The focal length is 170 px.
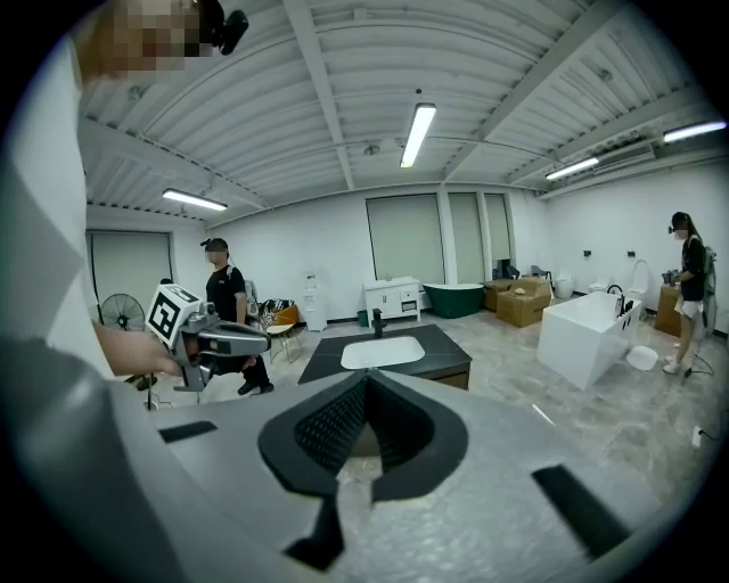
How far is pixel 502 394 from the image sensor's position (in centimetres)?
113.0

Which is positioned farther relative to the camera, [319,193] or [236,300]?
[319,193]

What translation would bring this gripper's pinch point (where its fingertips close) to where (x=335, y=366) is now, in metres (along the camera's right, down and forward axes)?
(-0.150, 0.367, 0.736)

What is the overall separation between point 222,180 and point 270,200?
1.256 metres

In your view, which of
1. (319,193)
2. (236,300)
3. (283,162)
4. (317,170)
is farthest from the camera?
(319,193)

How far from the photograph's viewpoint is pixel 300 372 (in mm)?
2003

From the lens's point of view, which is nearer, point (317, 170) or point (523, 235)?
point (317, 170)

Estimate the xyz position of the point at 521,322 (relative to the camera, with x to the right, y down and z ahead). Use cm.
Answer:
(241.9, 58.1, 211.6)

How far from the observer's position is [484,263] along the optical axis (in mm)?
3555

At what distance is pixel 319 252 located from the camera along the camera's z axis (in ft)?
11.664

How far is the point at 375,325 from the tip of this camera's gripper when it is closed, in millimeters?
1036

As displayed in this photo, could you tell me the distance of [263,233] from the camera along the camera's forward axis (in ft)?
11.523

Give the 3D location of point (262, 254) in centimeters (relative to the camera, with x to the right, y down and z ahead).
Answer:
(-235.1, -71.1, 357.0)

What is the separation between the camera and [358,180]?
3.160 m

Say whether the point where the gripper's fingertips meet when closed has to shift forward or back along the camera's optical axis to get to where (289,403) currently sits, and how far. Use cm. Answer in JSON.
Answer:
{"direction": "back", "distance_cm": 4.7}

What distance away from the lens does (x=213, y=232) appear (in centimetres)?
351.6

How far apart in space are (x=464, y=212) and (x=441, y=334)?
3.637 metres

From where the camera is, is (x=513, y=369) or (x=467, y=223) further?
(x=467, y=223)

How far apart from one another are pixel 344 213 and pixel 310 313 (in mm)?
2196

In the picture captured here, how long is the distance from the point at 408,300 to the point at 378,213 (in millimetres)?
1928

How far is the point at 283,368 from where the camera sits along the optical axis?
210.0 cm

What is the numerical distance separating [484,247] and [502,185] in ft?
5.029

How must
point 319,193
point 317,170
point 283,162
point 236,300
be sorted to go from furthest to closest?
point 319,193 → point 317,170 → point 283,162 → point 236,300

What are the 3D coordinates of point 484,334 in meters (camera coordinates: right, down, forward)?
(1.791, 0.733, 2.246)

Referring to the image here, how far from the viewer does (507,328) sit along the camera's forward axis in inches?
87.52

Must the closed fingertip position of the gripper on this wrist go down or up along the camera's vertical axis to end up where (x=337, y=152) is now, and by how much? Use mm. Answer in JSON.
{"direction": "up", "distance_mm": 1815}

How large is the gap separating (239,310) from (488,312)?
12.883ft
